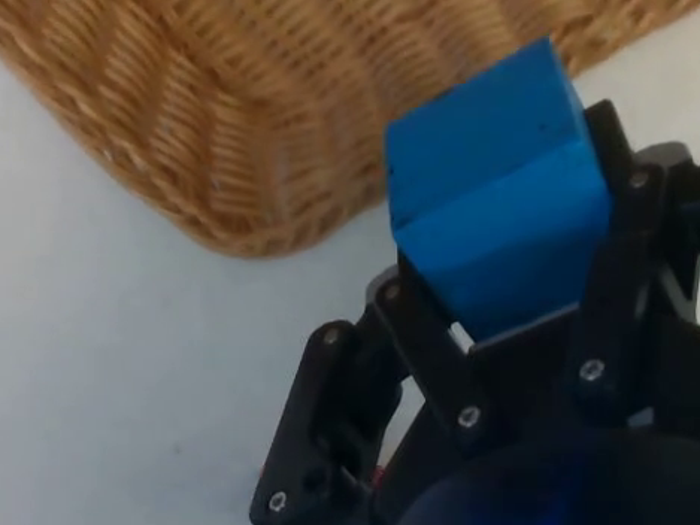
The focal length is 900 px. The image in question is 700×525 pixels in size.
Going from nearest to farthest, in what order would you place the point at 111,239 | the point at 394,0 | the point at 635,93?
the point at 394,0 < the point at 635,93 < the point at 111,239

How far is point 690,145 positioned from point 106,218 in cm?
25.2

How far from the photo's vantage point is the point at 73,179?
393mm

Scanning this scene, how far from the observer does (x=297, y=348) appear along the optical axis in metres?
0.442

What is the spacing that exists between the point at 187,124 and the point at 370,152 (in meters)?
0.069

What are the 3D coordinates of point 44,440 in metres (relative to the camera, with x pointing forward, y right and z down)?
(0.475, -0.159, 0.093)

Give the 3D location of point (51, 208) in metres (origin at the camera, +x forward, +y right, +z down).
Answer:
(0.400, -0.129, -0.023)

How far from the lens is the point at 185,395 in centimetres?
45.9

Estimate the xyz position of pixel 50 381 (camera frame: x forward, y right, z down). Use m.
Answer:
(0.453, -0.148, 0.059)

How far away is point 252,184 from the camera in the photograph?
0.347 meters

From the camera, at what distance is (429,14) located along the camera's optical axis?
0.336 meters

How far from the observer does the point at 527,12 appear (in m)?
0.316

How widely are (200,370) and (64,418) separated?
0.256 ft

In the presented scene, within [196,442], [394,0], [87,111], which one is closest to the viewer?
[87,111]

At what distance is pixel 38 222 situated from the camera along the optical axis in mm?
404

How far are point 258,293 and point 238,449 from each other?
10.2 cm

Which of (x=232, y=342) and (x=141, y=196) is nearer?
(x=141, y=196)

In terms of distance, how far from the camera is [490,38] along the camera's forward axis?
0.320m

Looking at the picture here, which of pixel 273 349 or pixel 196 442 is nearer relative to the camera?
pixel 273 349

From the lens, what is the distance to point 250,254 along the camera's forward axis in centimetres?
34.2

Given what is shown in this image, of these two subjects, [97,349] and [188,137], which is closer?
[188,137]

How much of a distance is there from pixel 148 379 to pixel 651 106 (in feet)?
0.875

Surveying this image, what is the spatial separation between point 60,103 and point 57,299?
145 millimetres
